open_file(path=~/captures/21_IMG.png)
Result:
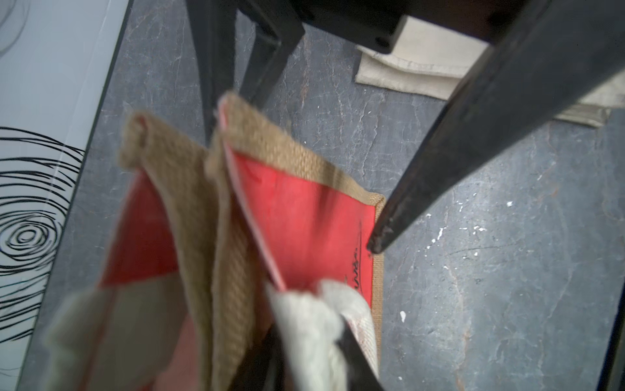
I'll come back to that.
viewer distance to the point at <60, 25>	32 centimetres
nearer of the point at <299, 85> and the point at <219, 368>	the point at <219, 368>
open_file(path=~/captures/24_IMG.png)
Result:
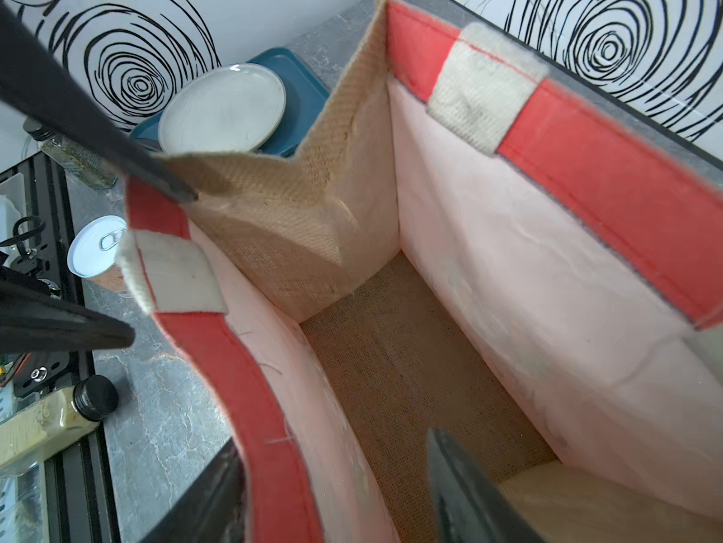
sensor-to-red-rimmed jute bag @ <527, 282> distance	17 centimetres
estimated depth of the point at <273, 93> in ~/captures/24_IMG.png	46 centimetres
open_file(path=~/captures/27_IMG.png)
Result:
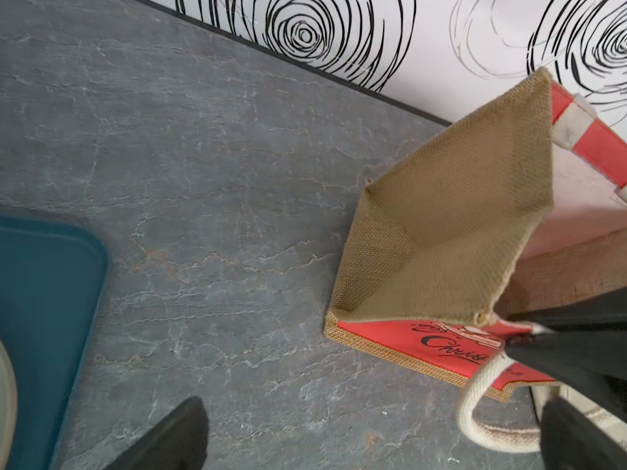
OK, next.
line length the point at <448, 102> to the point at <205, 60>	40 centimetres
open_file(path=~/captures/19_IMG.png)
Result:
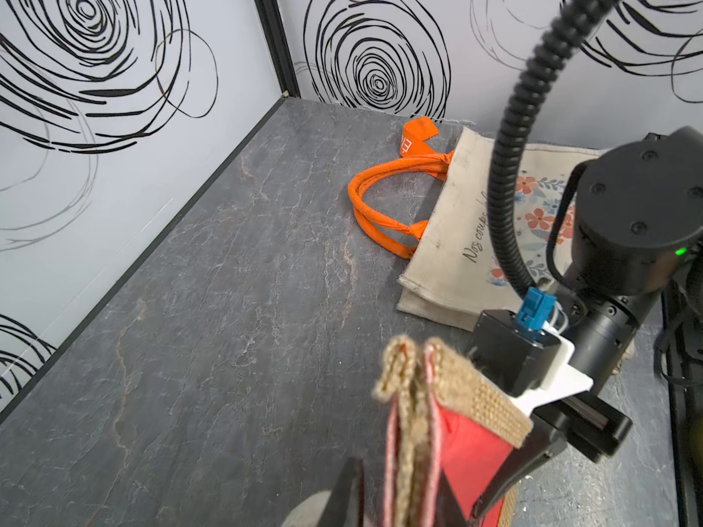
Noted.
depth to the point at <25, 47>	43 centimetres
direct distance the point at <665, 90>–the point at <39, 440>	97 centimetres
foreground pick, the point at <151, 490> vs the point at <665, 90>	the point at <151, 490>
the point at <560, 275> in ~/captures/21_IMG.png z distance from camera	23 centimetres
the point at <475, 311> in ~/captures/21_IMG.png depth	24 centimetres
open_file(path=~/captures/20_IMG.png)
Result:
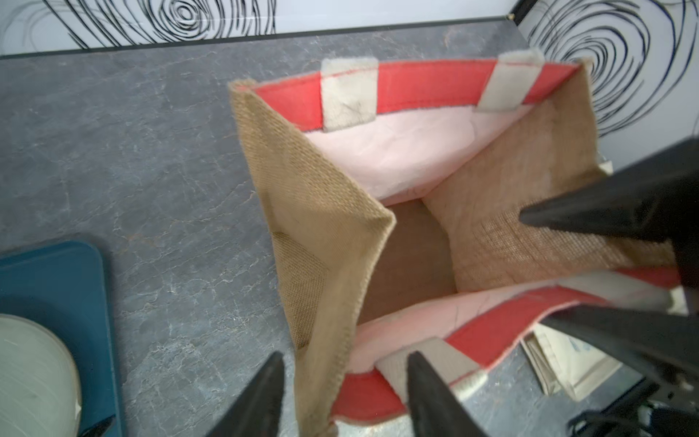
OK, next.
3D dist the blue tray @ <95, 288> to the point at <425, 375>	37 centimetres
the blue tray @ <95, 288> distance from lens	27 centimetres
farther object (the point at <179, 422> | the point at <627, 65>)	the point at <627, 65>
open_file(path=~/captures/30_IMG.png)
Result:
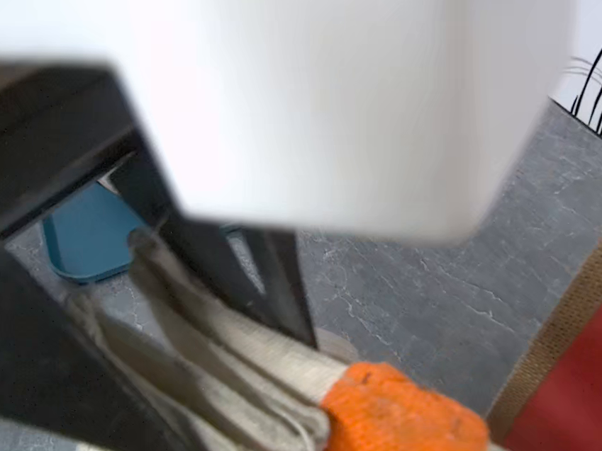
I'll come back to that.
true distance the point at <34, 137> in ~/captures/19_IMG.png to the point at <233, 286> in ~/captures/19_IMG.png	27 centimetres
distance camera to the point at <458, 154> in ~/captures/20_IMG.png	25 centimetres
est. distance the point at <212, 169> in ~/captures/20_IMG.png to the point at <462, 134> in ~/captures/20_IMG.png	32 centimetres
